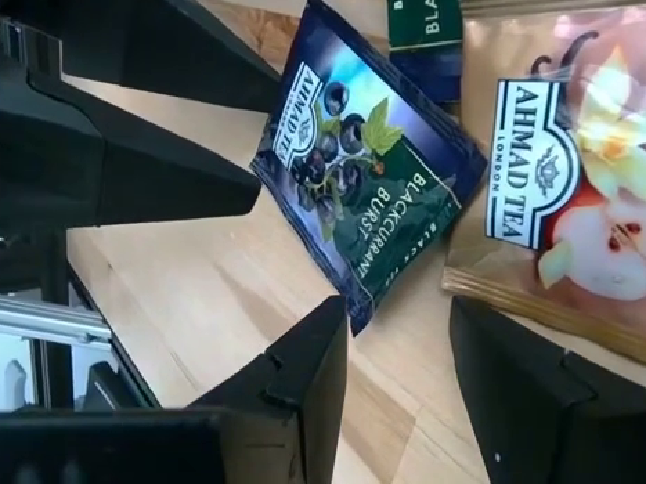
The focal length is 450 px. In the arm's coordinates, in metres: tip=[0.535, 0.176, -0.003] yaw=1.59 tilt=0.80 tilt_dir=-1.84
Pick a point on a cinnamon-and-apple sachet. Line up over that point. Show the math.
Cinnamon-and-apple sachet: pixel (619, 180)
Spot straight below the gripper: (407, 312)
Offset right in the picture ≈ 0.045 m
Offset up in the picture ≈ 0.033 m
Picture right, in the arm's axes = (cos(yaw), sin(yaw)) = (cos(1.59), sin(1.59)) = (-0.019, 1.000)
Picture up, in the arm's axes = (-sin(yaw), cos(yaw)) = (-1.000, -0.019)
Move = offset right * picture right + offset up * picture up = 0.045 * (-0.019, 1.000) + 0.033 * (-1.000, -0.019) = (-0.034, 0.044) m
Target = tip + move = (0.535, 0.176) + (-0.034, 0.044) = (0.501, 0.220) m
Distance to move = sqrt((-0.034)^2 + 0.044^2) = 0.056 m
Lined up already (within 0.02 m)? 0.056 >= 0.02, so no
